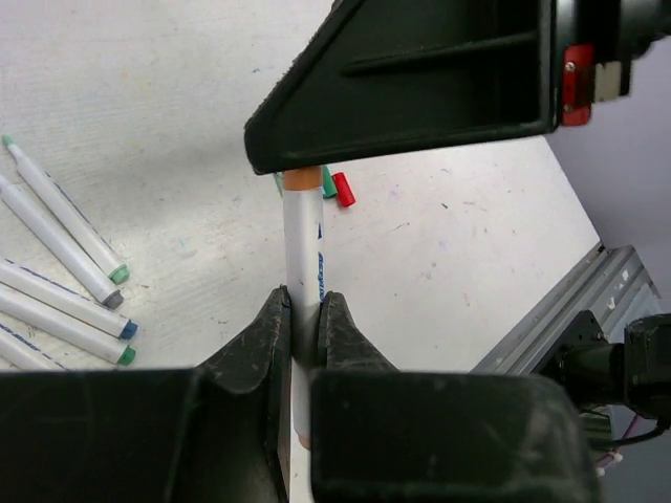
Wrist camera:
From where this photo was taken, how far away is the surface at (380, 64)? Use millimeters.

108 mm.

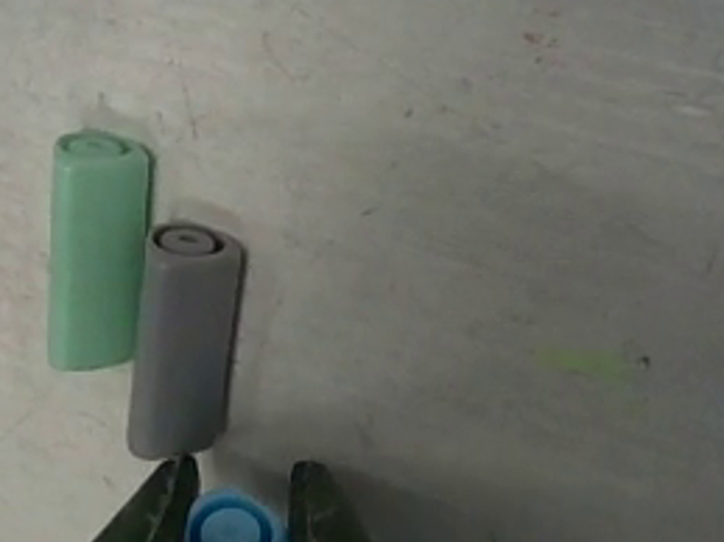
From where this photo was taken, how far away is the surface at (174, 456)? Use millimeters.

144 mm.

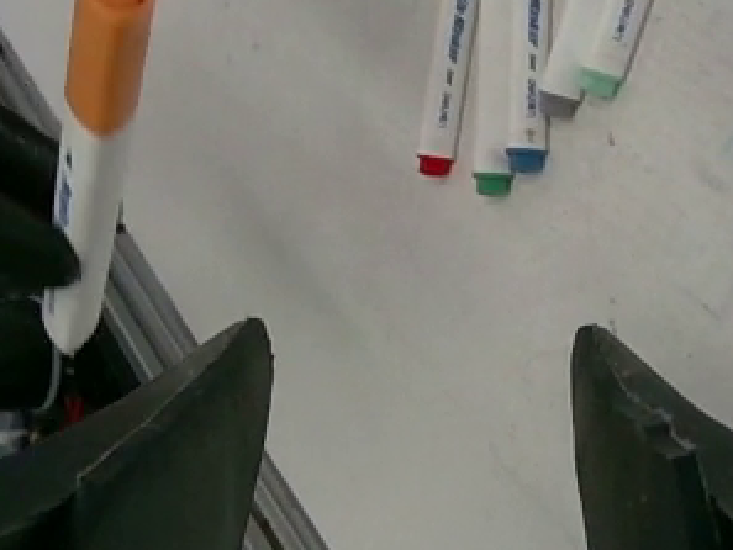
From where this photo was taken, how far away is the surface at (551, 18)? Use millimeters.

304 mm.

